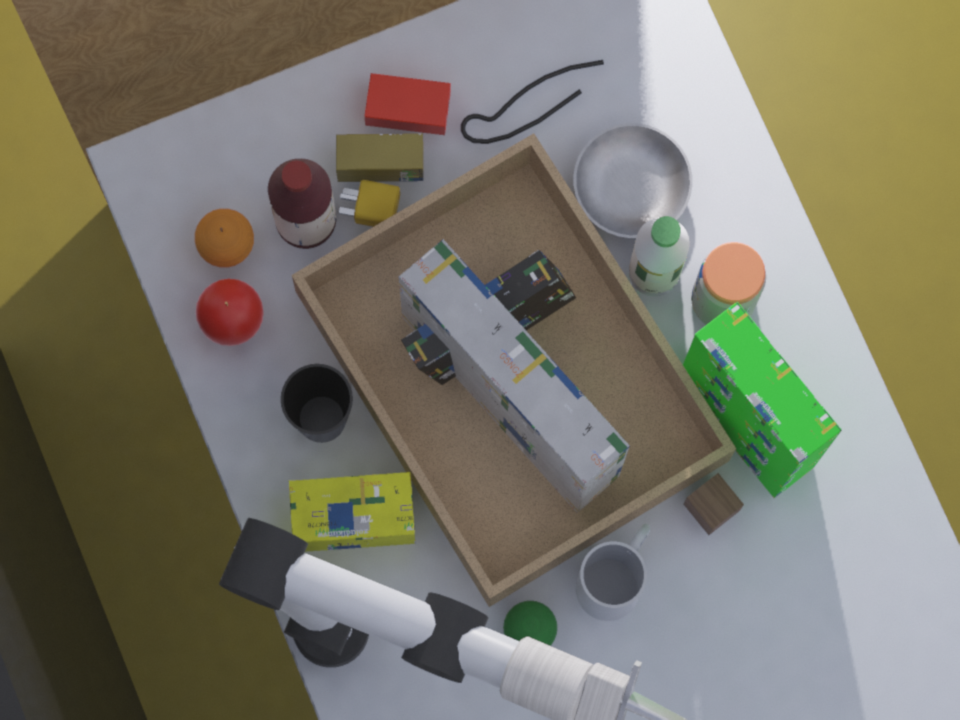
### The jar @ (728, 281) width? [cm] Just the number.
7

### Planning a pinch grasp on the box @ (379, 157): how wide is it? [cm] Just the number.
5

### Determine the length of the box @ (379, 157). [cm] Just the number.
9

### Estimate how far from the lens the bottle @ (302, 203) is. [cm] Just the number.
280

